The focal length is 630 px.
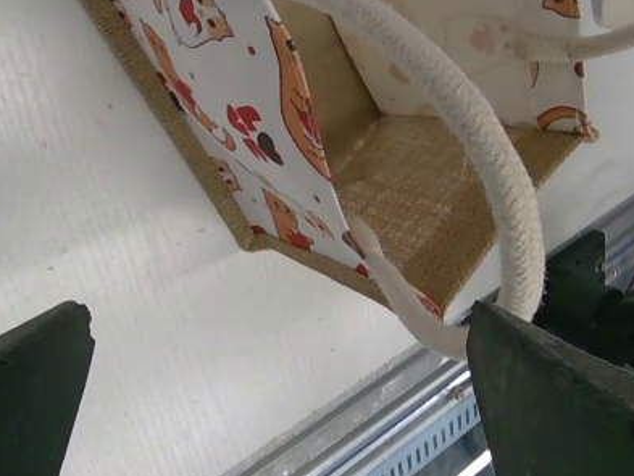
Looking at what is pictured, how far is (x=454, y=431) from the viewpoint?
58.2 centimetres

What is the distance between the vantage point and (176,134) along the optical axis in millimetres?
337

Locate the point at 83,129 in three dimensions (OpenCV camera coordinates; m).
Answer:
(-0.117, -0.054, 0.309)

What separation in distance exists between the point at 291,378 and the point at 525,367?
0.338 m

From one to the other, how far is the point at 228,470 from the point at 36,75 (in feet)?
0.916

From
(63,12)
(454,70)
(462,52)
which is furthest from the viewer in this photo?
(462,52)

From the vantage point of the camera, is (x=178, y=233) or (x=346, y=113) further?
(x=346, y=113)

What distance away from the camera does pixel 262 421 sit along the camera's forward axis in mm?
430

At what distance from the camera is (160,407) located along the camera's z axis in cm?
37.5

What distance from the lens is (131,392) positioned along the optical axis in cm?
36.1

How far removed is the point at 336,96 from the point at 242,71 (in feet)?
0.598

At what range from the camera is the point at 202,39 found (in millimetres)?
231

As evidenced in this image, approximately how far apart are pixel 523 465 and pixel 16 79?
0.271 meters

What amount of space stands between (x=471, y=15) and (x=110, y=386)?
10.99 inches

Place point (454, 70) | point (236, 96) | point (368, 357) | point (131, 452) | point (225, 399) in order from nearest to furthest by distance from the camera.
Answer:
point (454, 70), point (236, 96), point (131, 452), point (225, 399), point (368, 357)

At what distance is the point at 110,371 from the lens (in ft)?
1.146

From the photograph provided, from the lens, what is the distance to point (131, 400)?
0.362 meters

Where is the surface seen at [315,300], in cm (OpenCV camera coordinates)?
(-0.2, 4.3, 43.4)

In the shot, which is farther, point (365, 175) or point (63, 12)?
point (365, 175)

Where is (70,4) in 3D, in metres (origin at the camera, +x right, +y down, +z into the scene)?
(-0.117, -0.111, 0.292)

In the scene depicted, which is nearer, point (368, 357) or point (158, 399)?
point (158, 399)

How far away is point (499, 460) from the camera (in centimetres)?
12.7

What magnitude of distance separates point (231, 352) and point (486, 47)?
0.762 feet
